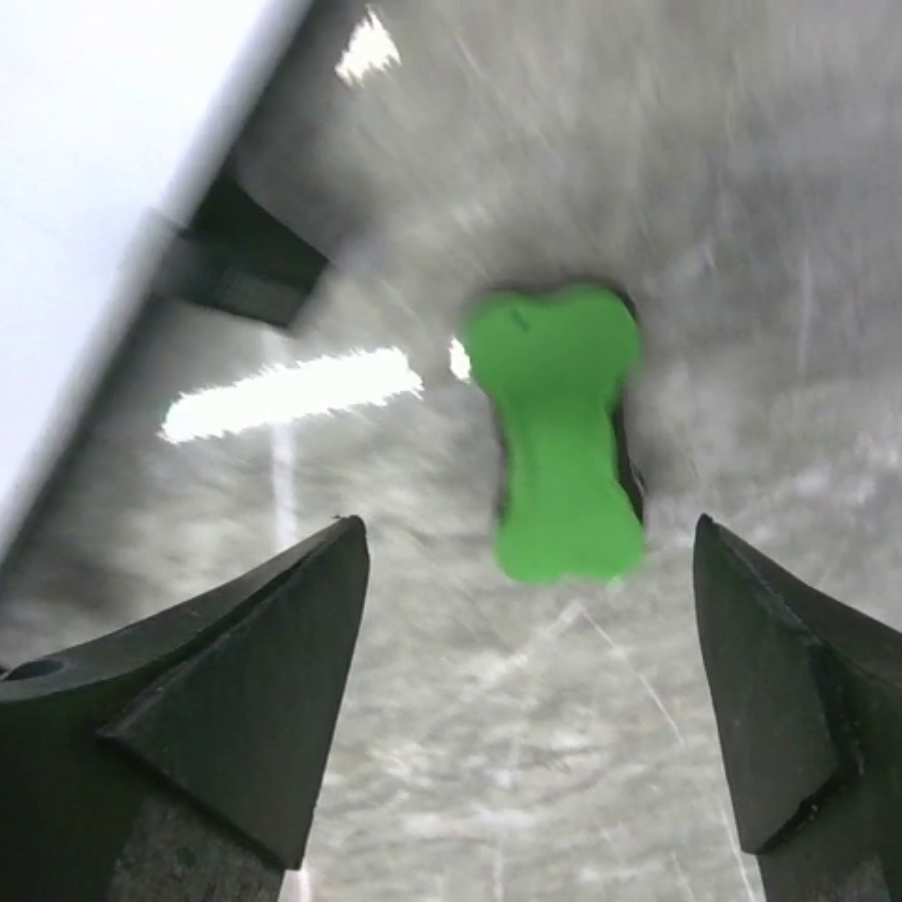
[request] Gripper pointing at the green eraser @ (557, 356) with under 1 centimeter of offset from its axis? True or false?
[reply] false
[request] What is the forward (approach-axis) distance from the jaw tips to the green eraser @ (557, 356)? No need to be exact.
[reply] 3 centimeters
